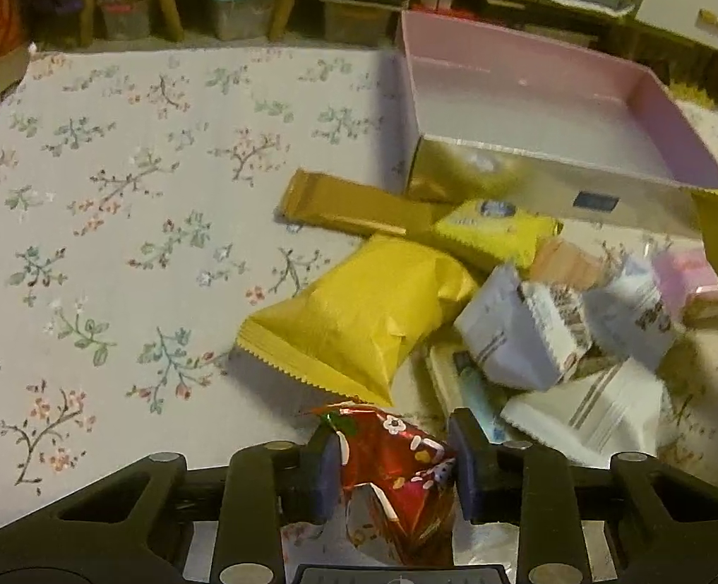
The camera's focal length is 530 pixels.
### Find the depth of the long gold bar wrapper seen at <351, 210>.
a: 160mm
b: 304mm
b

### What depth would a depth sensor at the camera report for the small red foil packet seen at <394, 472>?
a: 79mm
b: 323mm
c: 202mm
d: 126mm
d

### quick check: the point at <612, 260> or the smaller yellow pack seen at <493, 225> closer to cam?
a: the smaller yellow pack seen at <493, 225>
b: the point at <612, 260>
a

